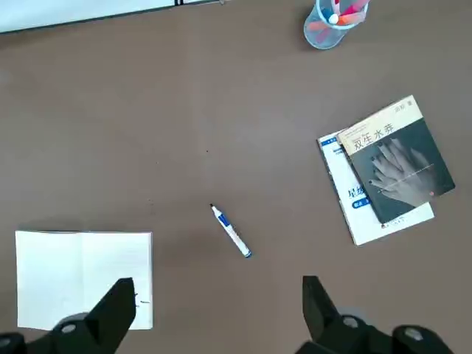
1. check: width of the dark-covered book < 70 millimeters? Return JSON.
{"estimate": false}
2. Give an estimate of the distance between the notebook near (66, 269) and the page near (49, 278). [millimetres] Return JSON.
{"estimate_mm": 42}
